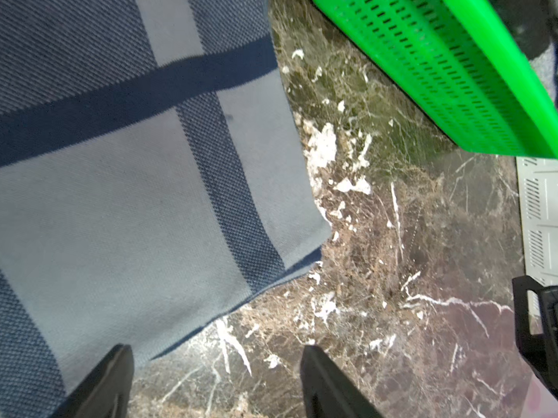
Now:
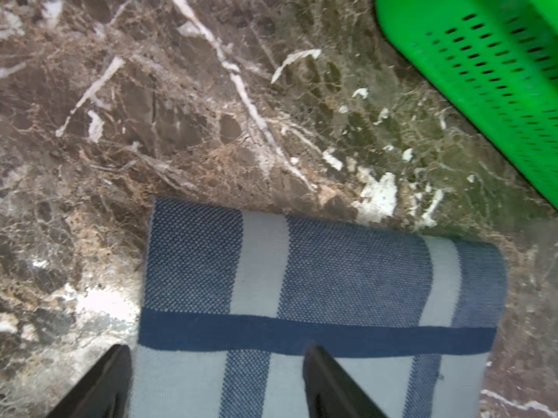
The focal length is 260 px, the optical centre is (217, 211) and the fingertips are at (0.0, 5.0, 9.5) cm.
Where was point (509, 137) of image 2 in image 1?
[414, 84]
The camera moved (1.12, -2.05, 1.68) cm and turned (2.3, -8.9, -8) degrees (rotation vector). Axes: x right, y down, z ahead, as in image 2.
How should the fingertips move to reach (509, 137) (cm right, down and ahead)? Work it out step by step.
Same point in image 1: (414, 84)
Lens distortion: small, but non-square pixels can throw off triangulation
Depth ~ 19.5 cm
Right of the camera ~ 22.0 cm
Down from the camera ~ -5.2 cm
Offset = (right, down, depth) - fingertips = (22.0, -5.2, 19.5) - (0.0, 5.0, 9.5) = (22.0, -10.2, 10.0) cm
Is that point where the fingertips would close? no
